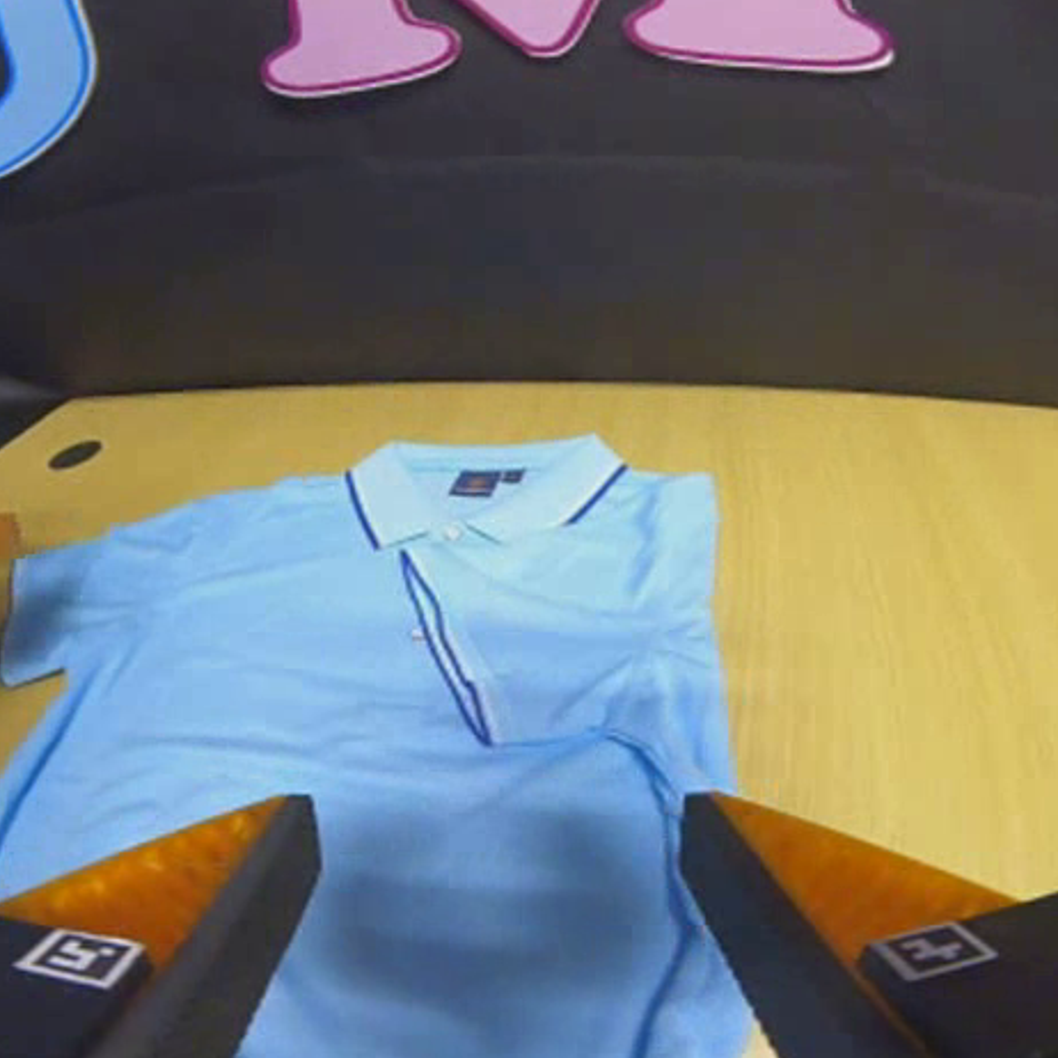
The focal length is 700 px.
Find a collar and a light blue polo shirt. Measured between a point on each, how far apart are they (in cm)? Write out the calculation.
Collar: at (571, 466), depth ≈ 46.6 cm
Light blue polo shirt: at (399, 637), depth ≈ 36.5 cm
Difference in the image plane ≈ 15.7 cm
Depth difference = 46.6 - 36.5 = 10.1 cm
Straight-line distance = √(difference in the image plane² + depth difference²) = √(15.7² + 10.1²) = 18.7 cm
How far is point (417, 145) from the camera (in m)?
0.38
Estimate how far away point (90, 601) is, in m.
0.41
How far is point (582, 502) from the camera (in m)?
0.44
